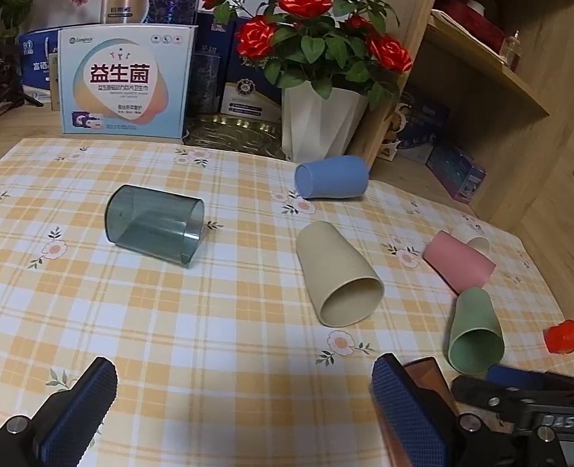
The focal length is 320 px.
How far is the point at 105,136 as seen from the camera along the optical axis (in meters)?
0.555

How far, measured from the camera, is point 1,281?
226 millimetres

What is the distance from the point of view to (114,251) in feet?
1.010

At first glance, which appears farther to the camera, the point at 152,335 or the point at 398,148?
the point at 398,148

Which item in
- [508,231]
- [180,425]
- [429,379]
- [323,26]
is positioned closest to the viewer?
[180,425]

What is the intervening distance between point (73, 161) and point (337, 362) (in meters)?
0.479

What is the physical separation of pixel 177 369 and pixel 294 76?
1.481 ft

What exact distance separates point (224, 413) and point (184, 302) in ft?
0.382

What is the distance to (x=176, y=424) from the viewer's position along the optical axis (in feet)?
0.652

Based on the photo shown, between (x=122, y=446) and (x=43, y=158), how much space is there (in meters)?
0.470

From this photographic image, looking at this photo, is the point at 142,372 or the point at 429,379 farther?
the point at 429,379

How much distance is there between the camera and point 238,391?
0.237 m

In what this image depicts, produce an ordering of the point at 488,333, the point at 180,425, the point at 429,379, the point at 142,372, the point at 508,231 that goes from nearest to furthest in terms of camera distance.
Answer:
the point at 180,425 < the point at 142,372 < the point at 429,379 < the point at 488,333 < the point at 508,231

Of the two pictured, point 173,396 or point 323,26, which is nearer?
point 173,396

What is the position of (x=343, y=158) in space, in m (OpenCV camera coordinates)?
(0.093, -0.122, 0.500)

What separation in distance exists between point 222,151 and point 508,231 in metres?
0.786

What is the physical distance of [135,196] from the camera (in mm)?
294

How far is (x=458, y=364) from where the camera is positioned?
0.320 meters

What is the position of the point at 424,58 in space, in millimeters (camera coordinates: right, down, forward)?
(419, -518, 765)

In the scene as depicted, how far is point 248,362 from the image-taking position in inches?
10.29

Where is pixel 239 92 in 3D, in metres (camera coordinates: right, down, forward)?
(-0.109, -0.356, 0.730)

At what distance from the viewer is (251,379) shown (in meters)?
0.249

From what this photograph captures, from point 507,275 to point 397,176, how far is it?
0.363m
